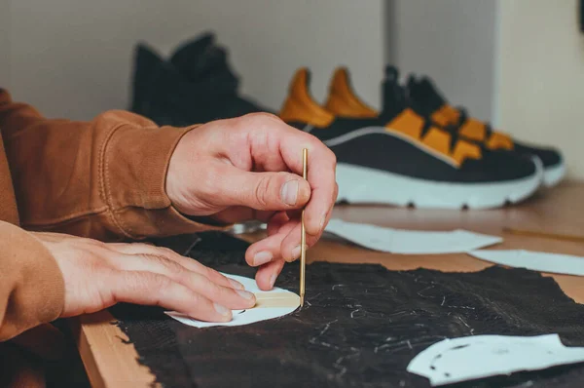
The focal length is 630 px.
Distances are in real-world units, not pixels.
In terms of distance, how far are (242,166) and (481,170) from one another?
0.69 metres

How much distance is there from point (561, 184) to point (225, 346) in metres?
1.25

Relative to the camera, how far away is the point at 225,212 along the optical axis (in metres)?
0.72

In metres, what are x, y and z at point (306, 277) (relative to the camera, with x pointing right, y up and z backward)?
(0.01, -0.08, -0.64)

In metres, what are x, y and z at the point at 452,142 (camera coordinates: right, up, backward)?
(0.32, 0.10, -1.28)

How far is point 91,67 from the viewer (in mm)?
1867

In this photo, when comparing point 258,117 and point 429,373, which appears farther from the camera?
point 258,117

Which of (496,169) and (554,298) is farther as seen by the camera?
(496,169)

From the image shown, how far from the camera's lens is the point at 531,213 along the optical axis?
3.62 feet

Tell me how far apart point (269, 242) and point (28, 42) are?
4.72 ft

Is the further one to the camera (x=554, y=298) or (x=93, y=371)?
(x=554, y=298)

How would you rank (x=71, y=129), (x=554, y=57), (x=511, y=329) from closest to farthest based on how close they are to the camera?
(x=511, y=329), (x=71, y=129), (x=554, y=57)

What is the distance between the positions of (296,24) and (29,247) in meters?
1.78

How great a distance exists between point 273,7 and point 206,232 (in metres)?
1.39

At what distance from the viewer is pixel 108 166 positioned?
709 mm

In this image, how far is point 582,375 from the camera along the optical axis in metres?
0.39

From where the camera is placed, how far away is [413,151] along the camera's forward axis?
1234 mm

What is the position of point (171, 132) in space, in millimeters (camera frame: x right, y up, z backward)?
(-129, 66, -680)

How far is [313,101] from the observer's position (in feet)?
4.37

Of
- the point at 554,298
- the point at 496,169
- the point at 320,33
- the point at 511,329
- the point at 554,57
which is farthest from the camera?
the point at 320,33

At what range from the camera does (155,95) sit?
153cm

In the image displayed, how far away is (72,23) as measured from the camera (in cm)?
182

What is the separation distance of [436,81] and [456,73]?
0.38 ft
